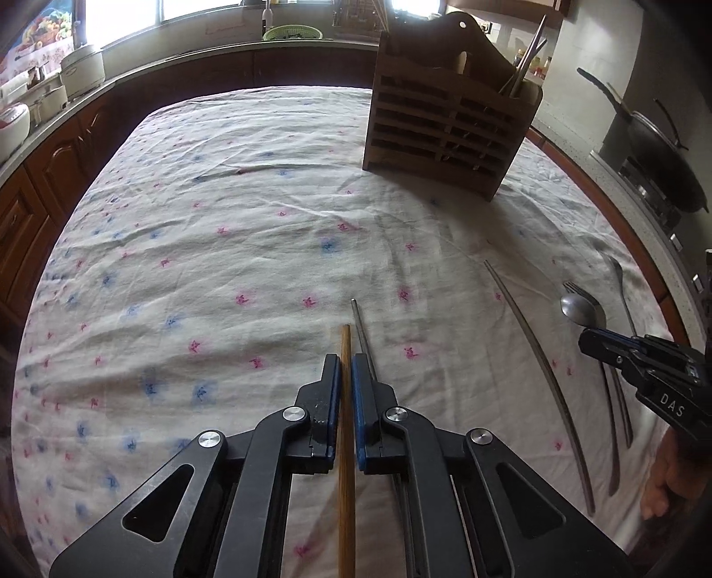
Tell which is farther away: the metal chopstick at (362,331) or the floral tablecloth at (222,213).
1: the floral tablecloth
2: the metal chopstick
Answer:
1
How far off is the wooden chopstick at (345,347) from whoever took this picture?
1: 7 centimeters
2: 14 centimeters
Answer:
2
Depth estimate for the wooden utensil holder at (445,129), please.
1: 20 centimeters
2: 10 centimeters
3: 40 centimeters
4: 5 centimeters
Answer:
1
